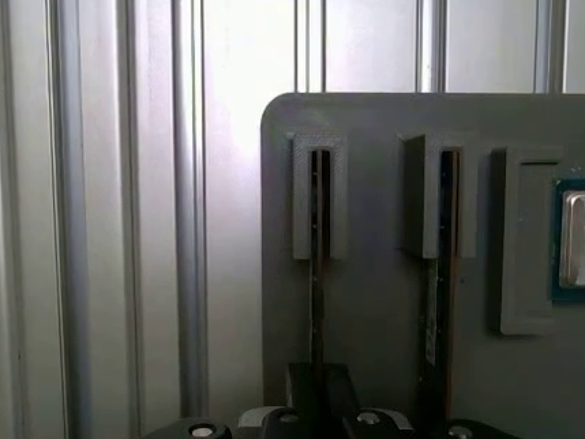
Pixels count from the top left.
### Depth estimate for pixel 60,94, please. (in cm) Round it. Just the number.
17

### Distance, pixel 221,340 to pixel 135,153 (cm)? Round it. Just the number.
7

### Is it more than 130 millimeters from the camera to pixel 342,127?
Yep

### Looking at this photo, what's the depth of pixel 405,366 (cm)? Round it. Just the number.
17

